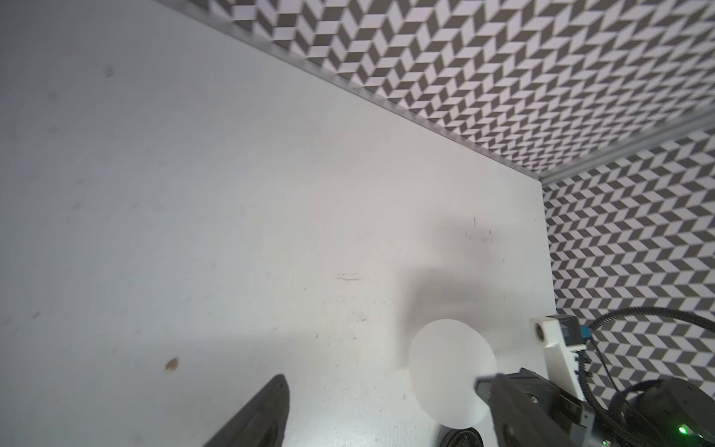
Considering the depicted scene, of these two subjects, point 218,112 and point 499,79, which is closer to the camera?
point 218,112

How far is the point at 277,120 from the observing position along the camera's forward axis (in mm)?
366

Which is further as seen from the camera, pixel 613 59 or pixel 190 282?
pixel 613 59

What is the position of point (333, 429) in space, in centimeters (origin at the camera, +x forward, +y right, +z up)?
(32.8, -5.3, -23.7)

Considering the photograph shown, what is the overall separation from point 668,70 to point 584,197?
310 mm

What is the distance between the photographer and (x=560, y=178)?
2.332 feet

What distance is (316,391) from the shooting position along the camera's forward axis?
325mm

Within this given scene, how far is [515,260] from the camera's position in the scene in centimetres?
62.8

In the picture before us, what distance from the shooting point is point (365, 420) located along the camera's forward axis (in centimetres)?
35.2

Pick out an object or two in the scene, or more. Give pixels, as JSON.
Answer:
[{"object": "leak-proof paper", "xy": [450, 371]}]

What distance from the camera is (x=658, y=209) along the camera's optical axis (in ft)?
1.804

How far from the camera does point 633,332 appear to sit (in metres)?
0.571

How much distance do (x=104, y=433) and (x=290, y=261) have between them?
21.7cm

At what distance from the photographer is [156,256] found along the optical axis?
26.5 cm

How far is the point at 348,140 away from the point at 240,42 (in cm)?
19.7

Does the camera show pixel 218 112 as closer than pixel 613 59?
Yes

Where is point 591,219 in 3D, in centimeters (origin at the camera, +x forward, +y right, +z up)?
(64.9, 56.5, 4.2)

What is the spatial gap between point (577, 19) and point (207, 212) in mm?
536
